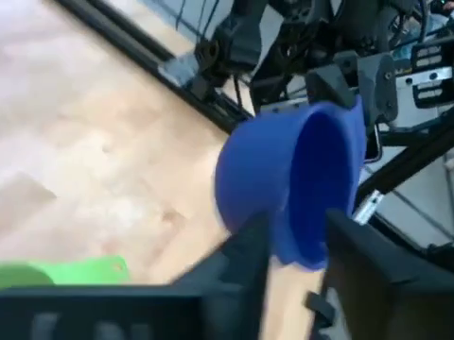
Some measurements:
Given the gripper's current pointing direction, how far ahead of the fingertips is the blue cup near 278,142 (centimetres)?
3.4 centimetres
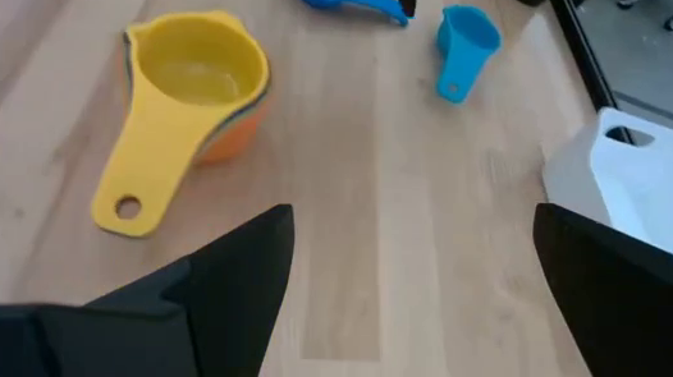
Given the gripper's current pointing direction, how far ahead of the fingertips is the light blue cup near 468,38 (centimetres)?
33.4 centimetres
